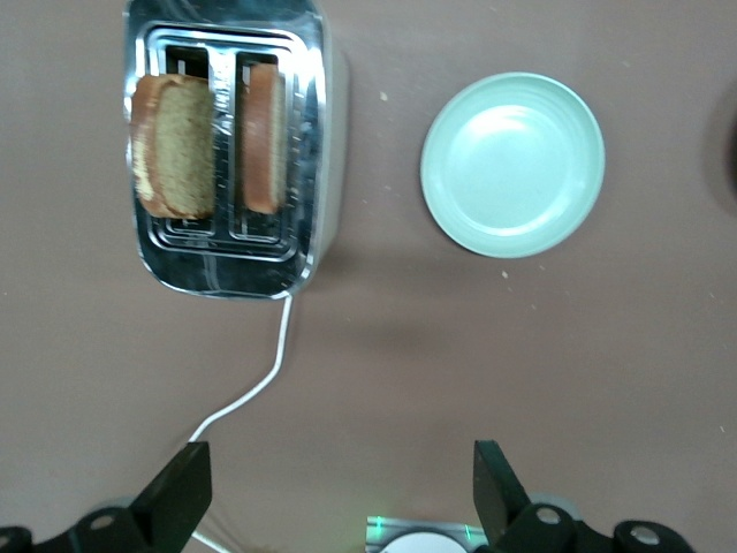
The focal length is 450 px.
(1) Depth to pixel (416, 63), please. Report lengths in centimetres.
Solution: 48.4 cm.
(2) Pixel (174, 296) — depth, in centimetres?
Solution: 57.0 cm.
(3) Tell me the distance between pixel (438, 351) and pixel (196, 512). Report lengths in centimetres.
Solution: 46.4 cm.
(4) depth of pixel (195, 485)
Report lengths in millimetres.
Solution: 138 mm.
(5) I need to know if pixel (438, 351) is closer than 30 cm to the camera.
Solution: Nope.
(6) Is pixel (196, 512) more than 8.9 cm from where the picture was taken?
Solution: Yep.
